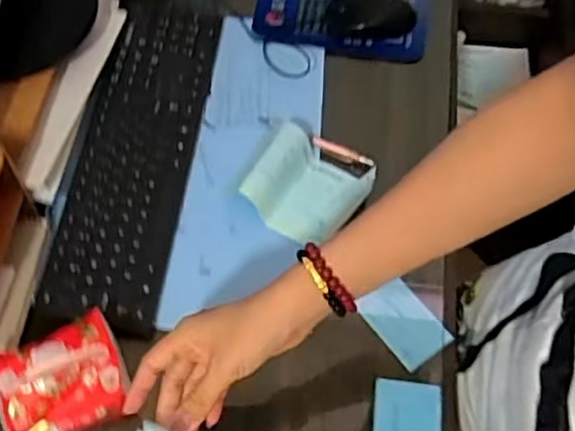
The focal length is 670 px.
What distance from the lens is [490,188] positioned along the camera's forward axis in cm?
46.3

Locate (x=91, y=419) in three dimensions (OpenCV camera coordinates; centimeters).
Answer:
(-17.8, 18.6, 58.8)

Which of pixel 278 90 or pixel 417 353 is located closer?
pixel 417 353

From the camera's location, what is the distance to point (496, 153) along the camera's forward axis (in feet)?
1.483

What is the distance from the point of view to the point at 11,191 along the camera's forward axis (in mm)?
659

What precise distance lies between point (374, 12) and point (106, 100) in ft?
1.169

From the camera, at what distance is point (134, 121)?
2.569 feet

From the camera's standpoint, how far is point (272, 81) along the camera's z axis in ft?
2.764

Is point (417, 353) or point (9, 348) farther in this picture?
point (417, 353)

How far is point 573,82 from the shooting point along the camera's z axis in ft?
1.426

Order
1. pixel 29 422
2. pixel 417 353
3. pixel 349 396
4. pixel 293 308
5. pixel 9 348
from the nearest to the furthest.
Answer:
1. pixel 293 308
2. pixel 29 422
3. pixel 9 348
4. pixel 417 353
5. pixel 349 396

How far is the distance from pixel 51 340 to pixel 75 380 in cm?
4.4

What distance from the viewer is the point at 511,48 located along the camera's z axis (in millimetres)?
1216

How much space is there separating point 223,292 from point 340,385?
0.866 ft

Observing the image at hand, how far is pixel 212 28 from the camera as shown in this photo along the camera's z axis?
2.864ft

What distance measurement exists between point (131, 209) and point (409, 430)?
0.367m

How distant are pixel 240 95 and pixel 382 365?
0.398 m

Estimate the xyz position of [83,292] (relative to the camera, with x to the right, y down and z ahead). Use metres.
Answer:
(-0.209, 0.079, 0.669)

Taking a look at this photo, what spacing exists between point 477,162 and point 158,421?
1.017 ft

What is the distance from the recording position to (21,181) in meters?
0.664

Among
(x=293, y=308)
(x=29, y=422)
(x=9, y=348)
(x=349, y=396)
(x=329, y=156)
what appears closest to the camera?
(x=293, y=308)

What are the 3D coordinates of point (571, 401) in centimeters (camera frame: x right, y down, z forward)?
(17.5, 11.6, 43.3)

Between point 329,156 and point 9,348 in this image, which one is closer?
point 9,348
